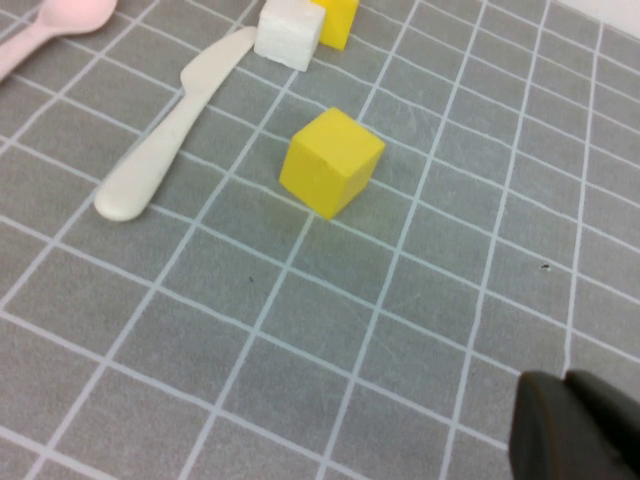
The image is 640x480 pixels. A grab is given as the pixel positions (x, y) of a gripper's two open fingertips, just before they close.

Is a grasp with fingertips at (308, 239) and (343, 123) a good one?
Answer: Yes

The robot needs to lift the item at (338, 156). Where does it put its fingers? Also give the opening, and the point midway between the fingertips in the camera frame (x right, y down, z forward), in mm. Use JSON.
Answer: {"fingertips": [[283, 144], [369, 208]], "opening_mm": 59, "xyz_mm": [4, -41, 322]}

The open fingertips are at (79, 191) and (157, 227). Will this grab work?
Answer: Yes

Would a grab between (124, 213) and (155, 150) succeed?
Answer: No

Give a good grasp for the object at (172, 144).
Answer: [[101, 143], [200, 186]]

